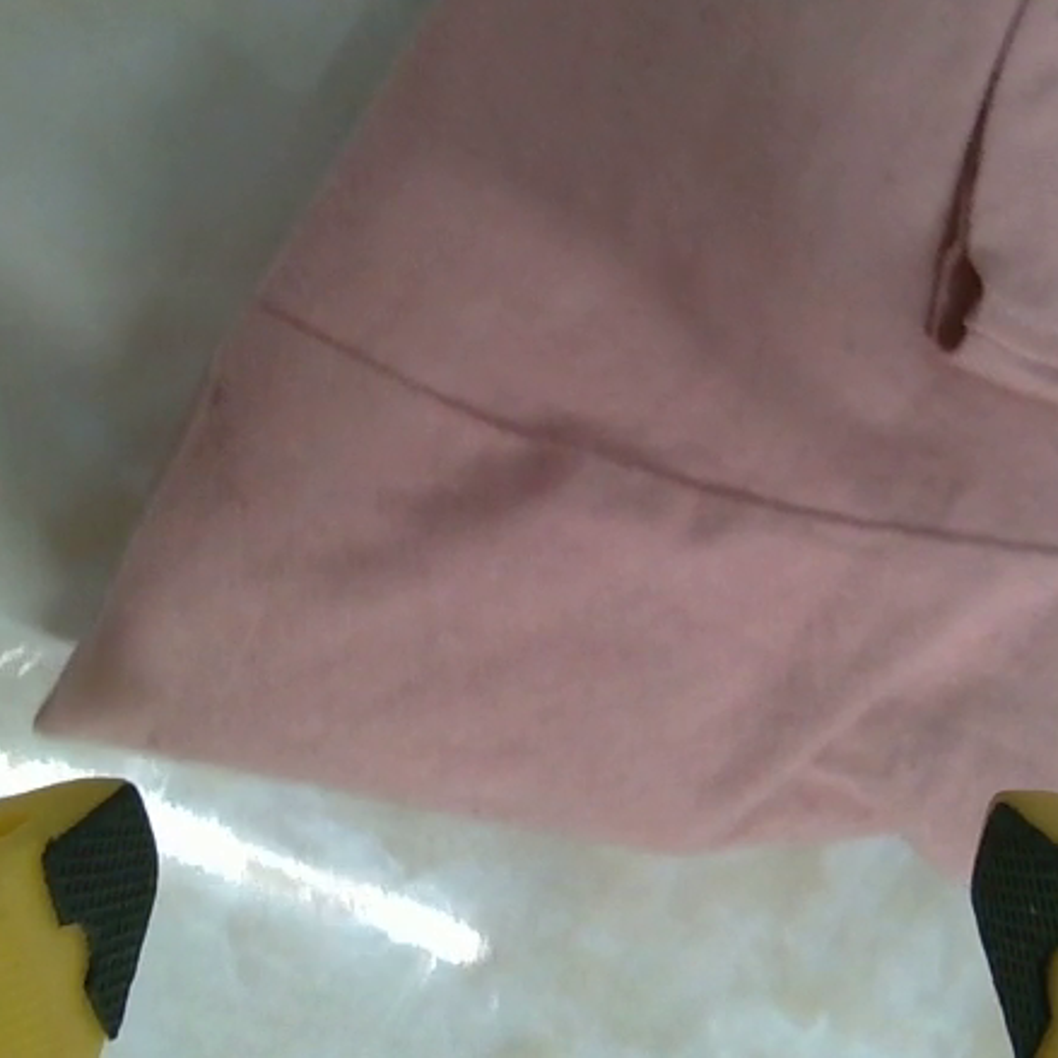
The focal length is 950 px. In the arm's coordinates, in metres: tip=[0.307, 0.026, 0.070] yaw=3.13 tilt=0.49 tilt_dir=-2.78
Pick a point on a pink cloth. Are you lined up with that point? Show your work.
Pink cloth: pixel (589, 509)
Spot straight below the gripper: (410, 640)
Error right in the image ≈ 0.028 m
Error up in the image ≈ 0.016 m
Image right, in the arm's axes = (cos(yaw), sin(yaw)) = (cos(3.13), sin(3.13)) = (-1.000, 0.012)
Image up, in the arm's axes = (-sin(yaw), cos(yaw)) = (-0.012, -1.000)
Move = error right * image right + error up * image up = 0.028 * (-1.000, 0.012) + 0.016 * (-0.012, -1.000) = (-0.028, -0.016) m
Target = tip + move = (0.307, 0.026) + (-0.028, -0.016) = (0.279, 0.010) m
Length of the move = sqrt((-0.028)^2 + (-0.016)^2) = 0.032 m
Lined up (within 0.02 m)? 0.032 >= 0.02, so no
